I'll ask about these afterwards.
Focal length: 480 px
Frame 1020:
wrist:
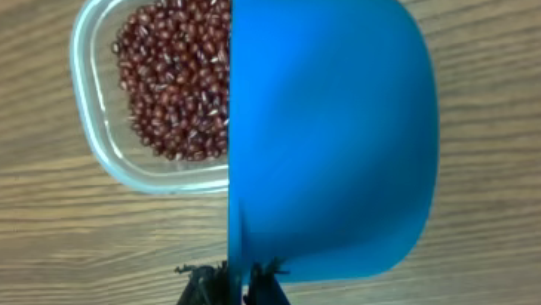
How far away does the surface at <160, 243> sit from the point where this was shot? 13 inches, roughly.
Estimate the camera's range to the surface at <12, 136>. Depth: 13 inches.
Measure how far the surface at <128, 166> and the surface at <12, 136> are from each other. Roughly 5 inches.
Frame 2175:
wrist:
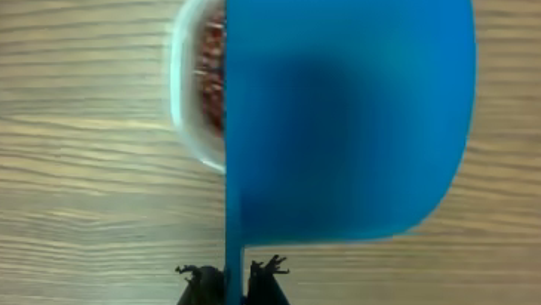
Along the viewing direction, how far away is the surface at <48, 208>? About 13 inches from the camera.
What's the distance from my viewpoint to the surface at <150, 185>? Close to 13 inches.
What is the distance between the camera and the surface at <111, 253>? Maybe 14 inches.
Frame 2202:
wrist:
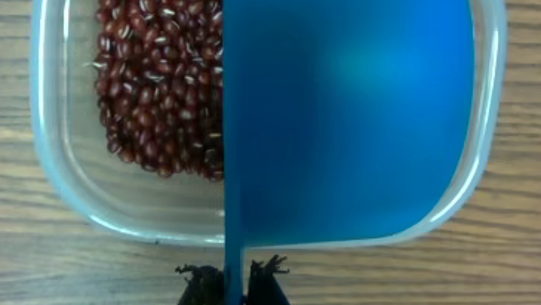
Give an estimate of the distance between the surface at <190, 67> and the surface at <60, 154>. Roughly 2 inches.
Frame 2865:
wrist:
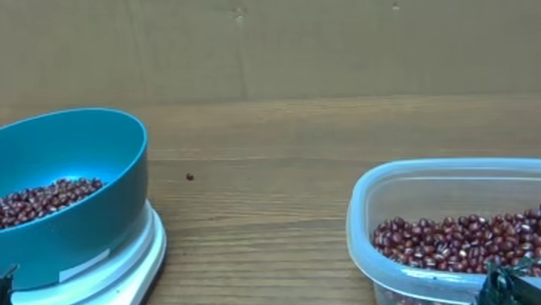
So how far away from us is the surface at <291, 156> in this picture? About 20 inches from the camera.
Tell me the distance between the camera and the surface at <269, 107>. Roughly 24 inches.
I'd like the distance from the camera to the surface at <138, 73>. Maybe 26 inches.
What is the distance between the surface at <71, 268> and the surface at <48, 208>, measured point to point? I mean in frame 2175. Best guess: 2 inches.
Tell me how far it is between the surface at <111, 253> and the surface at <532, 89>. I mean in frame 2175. Best guess: 13 inches.
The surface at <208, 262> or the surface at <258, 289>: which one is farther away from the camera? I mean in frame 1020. The surface at <208, 262>, by depth.
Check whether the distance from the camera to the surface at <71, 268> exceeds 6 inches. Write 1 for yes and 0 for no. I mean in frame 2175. 1
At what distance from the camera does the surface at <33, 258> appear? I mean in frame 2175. Roughly 14 inches.
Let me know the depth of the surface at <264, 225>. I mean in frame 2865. It's 16 inches away.
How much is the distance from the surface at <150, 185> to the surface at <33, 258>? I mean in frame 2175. About 4 inches, straight-line.
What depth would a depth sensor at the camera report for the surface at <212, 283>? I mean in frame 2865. Maybe 14 inches.
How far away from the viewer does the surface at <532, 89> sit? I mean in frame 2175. I'd say 14 inches.
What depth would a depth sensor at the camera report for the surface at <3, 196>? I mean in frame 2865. Close to 15 inches.
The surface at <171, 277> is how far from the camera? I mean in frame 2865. Close to 15 inches.
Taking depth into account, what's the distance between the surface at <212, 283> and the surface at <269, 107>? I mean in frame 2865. Close to 12 inches.
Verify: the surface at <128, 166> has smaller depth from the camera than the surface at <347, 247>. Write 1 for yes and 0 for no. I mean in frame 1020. 0
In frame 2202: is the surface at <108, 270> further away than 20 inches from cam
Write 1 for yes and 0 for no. 0
